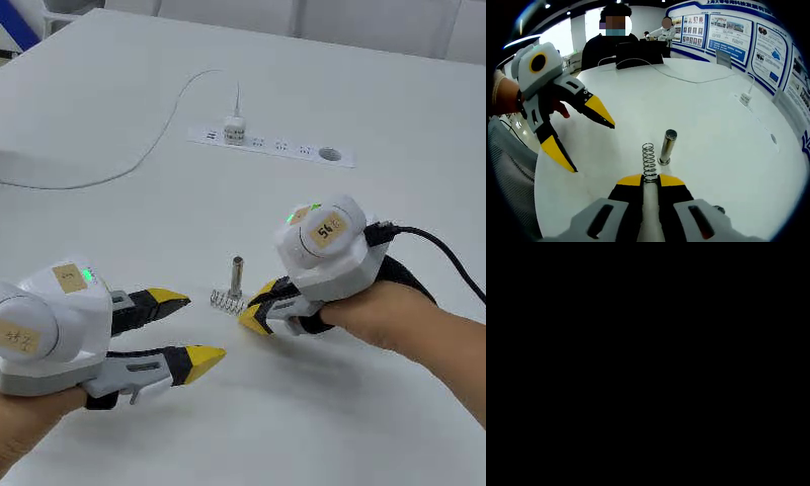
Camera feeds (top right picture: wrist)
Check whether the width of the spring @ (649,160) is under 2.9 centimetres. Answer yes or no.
Yes.
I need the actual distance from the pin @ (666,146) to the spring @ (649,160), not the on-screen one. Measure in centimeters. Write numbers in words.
Five centimetres.
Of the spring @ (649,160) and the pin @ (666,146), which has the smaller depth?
The pin.
